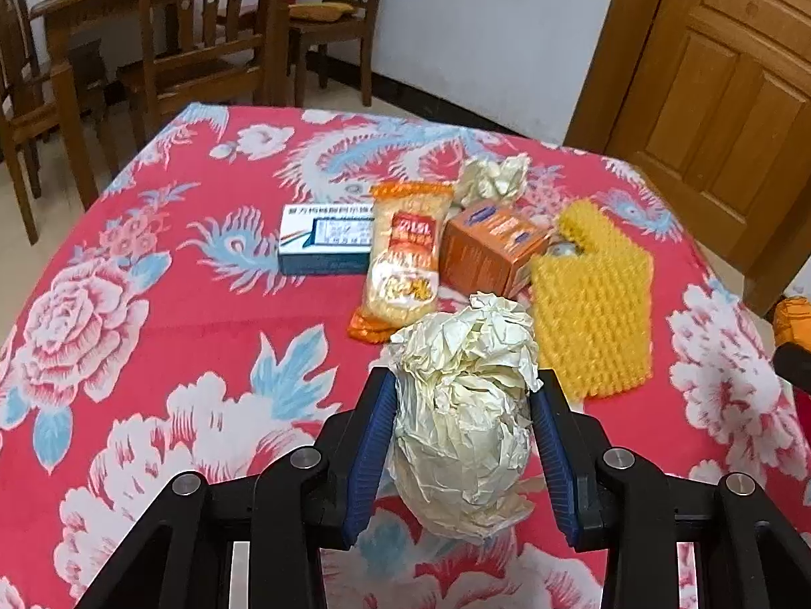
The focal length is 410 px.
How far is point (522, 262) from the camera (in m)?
0.23
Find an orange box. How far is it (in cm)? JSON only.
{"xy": [489, 245], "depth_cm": 22.7}
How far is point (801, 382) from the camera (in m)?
0.15
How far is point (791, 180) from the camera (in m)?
1.14
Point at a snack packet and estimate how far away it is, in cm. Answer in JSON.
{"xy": [407, 211], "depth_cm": 23.5}
